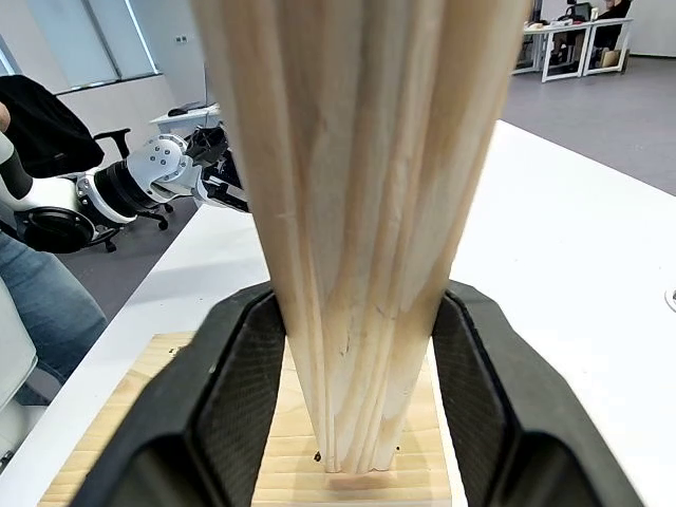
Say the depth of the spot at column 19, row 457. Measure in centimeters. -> About 24.5 centimeters.
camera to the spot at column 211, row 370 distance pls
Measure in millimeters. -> About 58 millimeters.
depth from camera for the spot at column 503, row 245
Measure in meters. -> About 0.344 meters.
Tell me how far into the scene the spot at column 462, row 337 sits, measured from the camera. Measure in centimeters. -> About 6.8 centimeters.
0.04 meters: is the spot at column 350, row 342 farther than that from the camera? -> Yes.
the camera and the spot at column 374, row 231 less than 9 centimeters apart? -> Yes.
